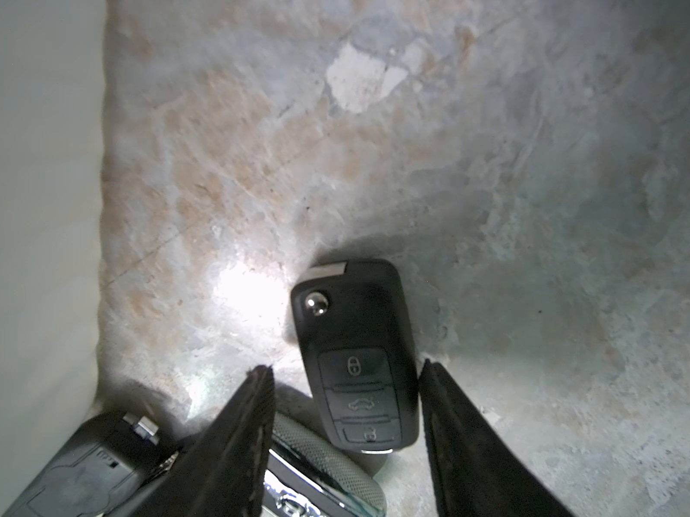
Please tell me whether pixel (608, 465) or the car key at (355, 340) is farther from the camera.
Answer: Pixel (608, 465).
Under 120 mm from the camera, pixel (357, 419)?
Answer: Yes.
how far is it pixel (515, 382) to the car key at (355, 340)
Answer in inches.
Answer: 2.5 in.
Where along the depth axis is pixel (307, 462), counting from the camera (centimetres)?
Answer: 10.7 cm.
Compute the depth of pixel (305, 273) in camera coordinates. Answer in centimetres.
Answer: 9.4 cm.
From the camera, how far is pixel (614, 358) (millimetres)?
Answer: 104 mm.
